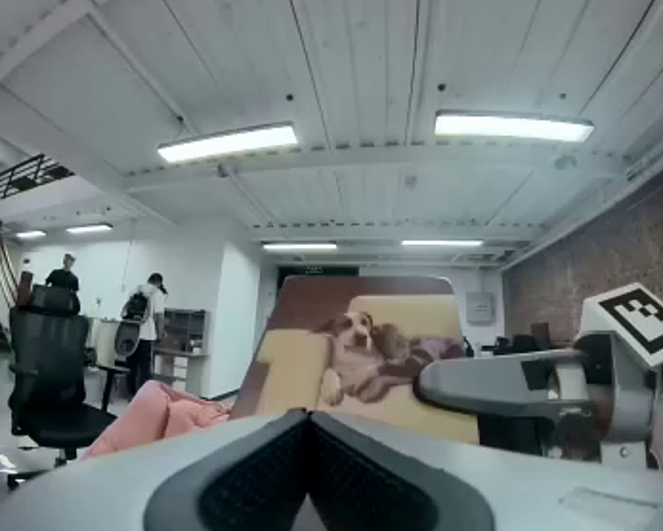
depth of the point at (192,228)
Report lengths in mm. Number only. 4279
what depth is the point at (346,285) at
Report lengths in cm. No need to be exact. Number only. 26
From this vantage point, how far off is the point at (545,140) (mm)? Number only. 2544
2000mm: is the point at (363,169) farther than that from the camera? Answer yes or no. Yes.
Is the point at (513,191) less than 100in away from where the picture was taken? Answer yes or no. No.
